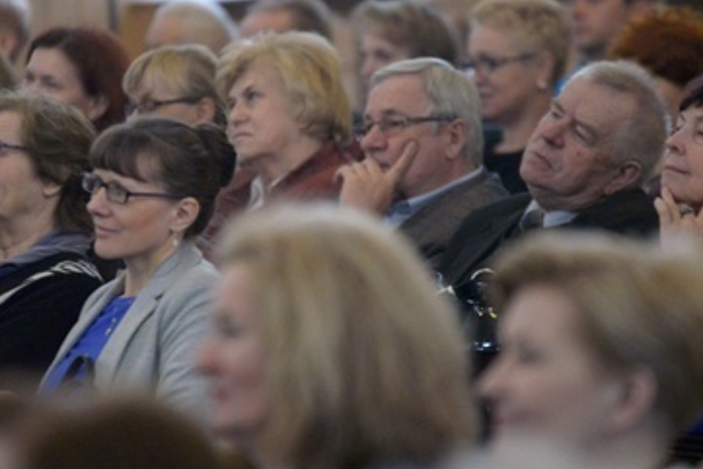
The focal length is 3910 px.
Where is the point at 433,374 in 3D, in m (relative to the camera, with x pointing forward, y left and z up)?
(4.49, -0.09, -0.16)

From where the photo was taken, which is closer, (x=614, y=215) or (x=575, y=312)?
(x=575, y=312)

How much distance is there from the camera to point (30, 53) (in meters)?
10.9

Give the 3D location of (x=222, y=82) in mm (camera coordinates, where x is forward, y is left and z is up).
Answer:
(9833, 323, 382)

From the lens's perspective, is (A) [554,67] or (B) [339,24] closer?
(A) [554,67]

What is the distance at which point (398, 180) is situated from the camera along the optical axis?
9.11 m

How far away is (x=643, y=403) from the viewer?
188 inches

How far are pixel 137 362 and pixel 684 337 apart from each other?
2.59m

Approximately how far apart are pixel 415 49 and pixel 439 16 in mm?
248

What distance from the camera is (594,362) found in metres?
4.76

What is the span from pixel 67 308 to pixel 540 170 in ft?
3.75

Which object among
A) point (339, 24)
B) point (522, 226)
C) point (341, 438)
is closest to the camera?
point (341, 438)

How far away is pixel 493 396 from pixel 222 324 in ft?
1.26

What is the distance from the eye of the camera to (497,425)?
5.00m

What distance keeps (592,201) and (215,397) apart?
379cm

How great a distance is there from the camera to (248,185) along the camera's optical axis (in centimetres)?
1027

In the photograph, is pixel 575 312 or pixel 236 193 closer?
pixel 575 312

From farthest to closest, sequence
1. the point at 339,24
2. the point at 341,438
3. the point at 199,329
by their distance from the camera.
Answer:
the point at 339,24 > the point at 199,329 > the point at 341,438

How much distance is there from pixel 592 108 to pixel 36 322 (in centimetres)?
139

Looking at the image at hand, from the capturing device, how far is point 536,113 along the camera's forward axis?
10.9 metres

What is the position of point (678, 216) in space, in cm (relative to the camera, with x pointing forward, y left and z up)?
(761, -64, 3)

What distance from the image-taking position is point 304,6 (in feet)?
43.2

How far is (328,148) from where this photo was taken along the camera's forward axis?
963cm
